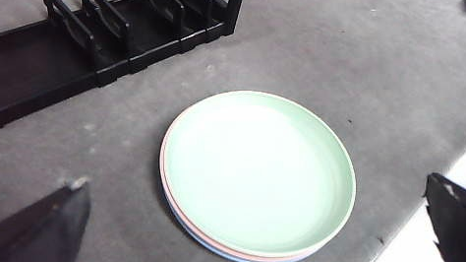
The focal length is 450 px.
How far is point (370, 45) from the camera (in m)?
0.718
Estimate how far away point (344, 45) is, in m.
0.702
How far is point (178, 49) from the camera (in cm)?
59.3
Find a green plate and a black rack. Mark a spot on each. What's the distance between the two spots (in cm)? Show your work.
Green plate: at (259, 172), depth ≈ 49.6 cm
Black rack: at (1, 77), depth ≈ 49.6 cm
Offset across the image ≈ 30.3 cm
Depth offset = 49.6 - 49.6 = 0.0 cm
Total distance = √(offset across the image² + depth offset²) = √(30.3² + 0.0²) = 30.3 cm
